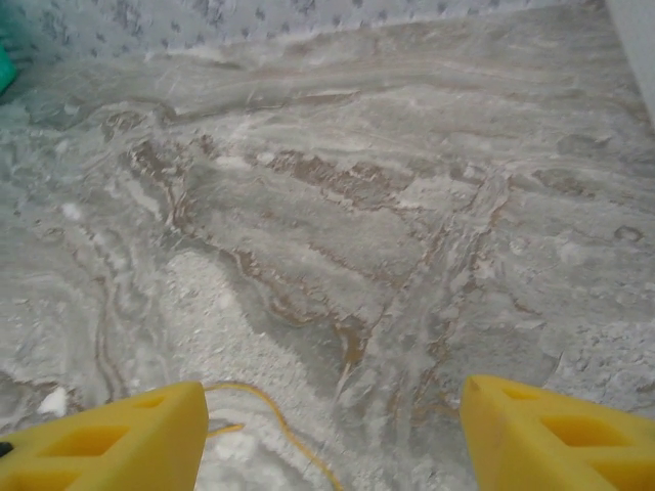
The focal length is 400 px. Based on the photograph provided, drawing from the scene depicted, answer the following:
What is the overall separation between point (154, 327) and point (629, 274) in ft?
0.98

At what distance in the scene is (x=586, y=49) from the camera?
1.092 feet

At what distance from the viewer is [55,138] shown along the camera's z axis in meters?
0.44

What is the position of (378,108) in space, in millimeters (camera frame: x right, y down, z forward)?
(43, -120, 348)

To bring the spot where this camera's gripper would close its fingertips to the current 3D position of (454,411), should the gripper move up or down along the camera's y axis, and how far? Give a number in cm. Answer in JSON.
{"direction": "down", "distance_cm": 5.0}

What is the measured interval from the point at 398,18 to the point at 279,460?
434 millimetres

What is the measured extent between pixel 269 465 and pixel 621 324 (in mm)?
201

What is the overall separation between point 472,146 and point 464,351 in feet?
0.52

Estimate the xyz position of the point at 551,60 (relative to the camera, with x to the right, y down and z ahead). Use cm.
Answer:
(18.8, -15.7, 33.4)

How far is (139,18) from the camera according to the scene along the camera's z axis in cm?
49.3

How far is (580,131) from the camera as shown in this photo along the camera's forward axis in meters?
0.29

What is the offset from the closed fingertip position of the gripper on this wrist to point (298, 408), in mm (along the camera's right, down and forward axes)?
(-18, 56, 130)

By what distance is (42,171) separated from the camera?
16.09 inches

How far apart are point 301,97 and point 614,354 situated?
0.32m

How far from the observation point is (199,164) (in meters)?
0.36

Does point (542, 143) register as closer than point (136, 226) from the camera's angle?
Yes

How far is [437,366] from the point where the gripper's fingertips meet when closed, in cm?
14.3

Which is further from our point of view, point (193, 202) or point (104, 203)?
point (104, 203)

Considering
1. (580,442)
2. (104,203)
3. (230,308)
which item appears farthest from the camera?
(104,203)

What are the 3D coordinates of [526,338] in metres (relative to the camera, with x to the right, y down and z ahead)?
(0.108, 0.050, 0.218)

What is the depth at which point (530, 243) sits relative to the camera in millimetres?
247

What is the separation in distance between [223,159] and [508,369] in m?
0.28

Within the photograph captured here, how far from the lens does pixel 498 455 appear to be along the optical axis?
0.07m

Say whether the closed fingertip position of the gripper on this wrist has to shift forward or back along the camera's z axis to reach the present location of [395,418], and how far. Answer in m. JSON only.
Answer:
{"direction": "forward", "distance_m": 0.116}

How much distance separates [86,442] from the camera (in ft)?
0.23

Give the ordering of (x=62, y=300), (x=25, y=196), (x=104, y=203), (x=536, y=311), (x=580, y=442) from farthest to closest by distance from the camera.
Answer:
(x=25, y=196) → (x=104, y=203) → (x=62, y=300) → (x=536, y=311) → (x=580, y=442)
